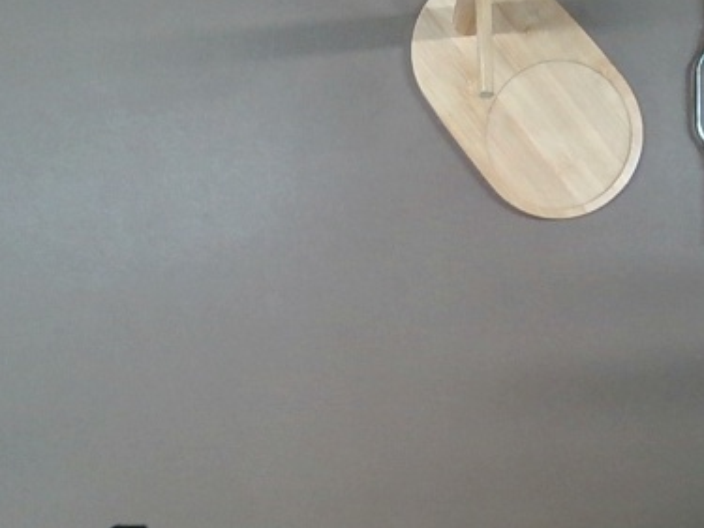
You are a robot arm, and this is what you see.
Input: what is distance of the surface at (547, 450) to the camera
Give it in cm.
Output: approximately 60.6 cm
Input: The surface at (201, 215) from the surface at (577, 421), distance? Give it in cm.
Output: approximately 36.2 cm
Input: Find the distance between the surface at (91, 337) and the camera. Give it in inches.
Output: approximately 24.9 in
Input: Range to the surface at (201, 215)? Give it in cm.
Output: approximately 62.1 cm
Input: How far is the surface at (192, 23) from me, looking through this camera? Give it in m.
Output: approximately 0.616 m
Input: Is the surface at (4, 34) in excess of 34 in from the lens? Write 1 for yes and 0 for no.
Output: 0
